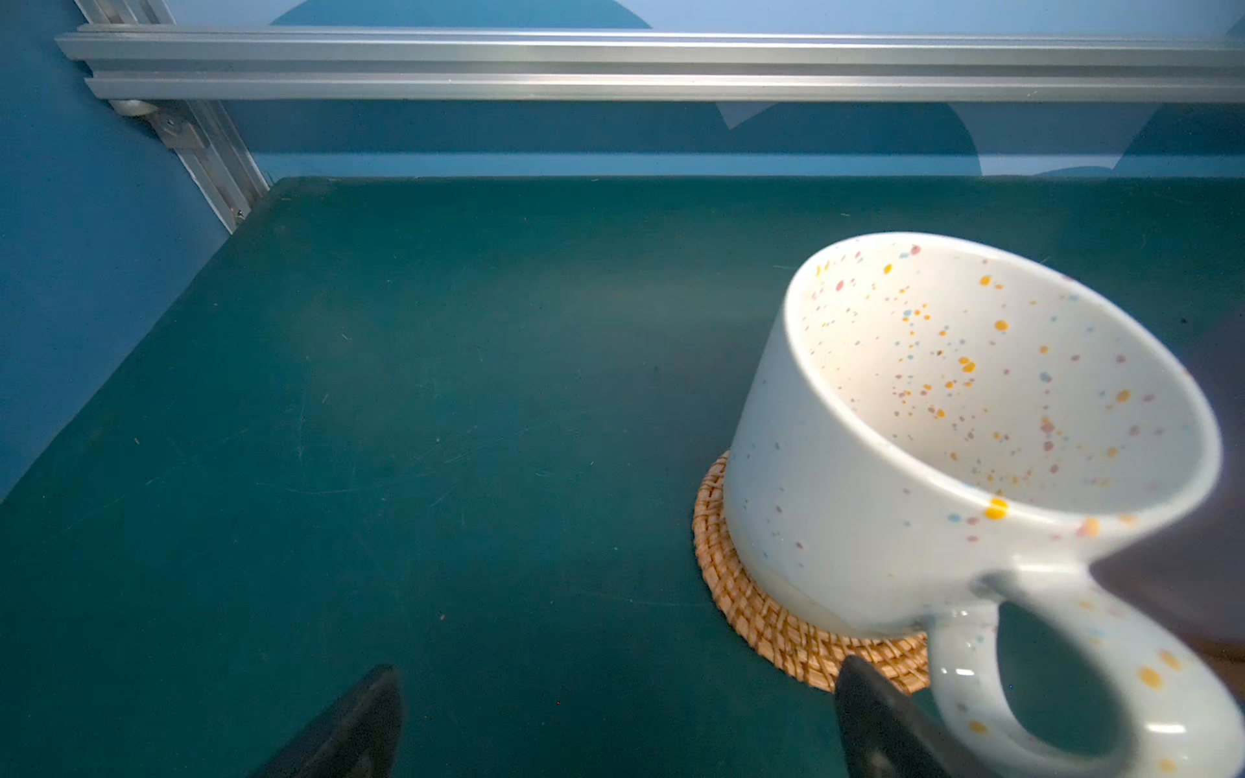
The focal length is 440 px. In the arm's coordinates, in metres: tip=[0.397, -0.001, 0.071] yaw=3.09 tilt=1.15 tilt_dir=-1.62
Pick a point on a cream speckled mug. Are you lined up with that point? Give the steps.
Cream speckled mug: pixel (841, 504)
Going straight down, the gripper lands at: (610, 717)
Error right in the picture ≈ 0.052 m
Error up in the picture ≈ 0.028 m
Picture right, in the arm's axes = (cos(yaw), sin(yaw)) = (cos(3.09), sin(3.09)) = (-0.999, 0.052)
Picture up, in the arm's axes = (-sin(yaw), cos(yaw)) = (-0.052, -0.999)
Move = error right × picture right + error up × picture up = 0.052 × (-0.999, 0.052) + 0.028 × (-0.052, -0.999) = (-0.053, -0.025) m
Goal = tip + move = (0.397, -0.001) + (-0.053, -0.025) = (0.344, -0.026) m
Distance to move = √((-0.053)² + (-0.025)²) = 0.059 m
Lined up (within 0.02 m)? 0.059 ≥ 0.02, so no
